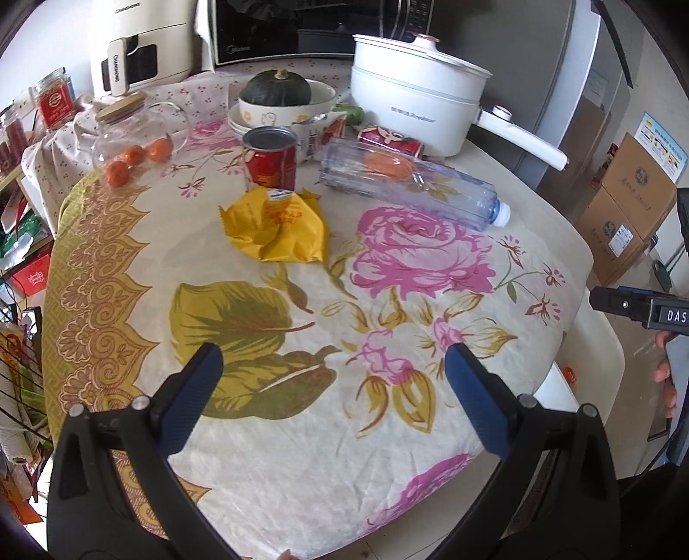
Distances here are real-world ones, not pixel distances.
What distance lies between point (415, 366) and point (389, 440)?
0.062 m

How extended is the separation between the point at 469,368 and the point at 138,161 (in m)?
0.489

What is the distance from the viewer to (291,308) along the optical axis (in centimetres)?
21.1

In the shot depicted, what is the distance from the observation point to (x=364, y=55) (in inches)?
11.57

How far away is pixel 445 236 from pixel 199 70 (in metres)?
0.594

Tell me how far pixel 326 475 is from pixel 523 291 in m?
0.263

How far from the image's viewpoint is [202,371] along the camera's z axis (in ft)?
0.282

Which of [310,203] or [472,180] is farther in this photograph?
[472,180]

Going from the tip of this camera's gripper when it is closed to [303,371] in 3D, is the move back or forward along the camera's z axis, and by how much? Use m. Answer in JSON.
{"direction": "forward", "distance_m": 0.050}

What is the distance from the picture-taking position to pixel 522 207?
1.125 ft

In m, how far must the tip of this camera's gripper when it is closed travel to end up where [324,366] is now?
0.065

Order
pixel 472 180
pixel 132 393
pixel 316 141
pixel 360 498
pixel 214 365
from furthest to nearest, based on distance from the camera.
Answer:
1. pixel 316 141
2. pixel 472 180
3. pixel 132 393
4. pixel 360 498
5. pixel 214 365

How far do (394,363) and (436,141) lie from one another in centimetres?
33.1

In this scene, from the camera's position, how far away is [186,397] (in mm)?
72

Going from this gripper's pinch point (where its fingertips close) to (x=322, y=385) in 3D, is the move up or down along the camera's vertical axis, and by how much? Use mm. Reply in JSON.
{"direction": "down", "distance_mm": 46}

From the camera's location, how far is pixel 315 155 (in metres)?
0.327

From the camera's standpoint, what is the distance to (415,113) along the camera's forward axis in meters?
0.315

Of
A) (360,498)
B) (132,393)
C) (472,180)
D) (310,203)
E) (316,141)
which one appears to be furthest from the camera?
(316,141)

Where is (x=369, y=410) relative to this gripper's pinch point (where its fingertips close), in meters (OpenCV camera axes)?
(0.026, 0.063, 0.036)

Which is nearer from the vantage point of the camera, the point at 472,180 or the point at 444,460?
the point at 444,460

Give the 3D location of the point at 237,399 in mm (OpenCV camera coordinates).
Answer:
(-67, 90, 162)

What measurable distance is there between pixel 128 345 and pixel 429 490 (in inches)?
10.50

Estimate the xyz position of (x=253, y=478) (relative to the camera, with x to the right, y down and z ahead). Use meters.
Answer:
(-0.052, 0.137, 0.129)

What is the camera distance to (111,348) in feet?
0.539

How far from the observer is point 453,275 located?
0.245m

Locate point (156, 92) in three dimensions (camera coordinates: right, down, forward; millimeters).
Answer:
(-329, -333, 326)

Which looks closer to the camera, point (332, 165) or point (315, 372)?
point (315, 372)
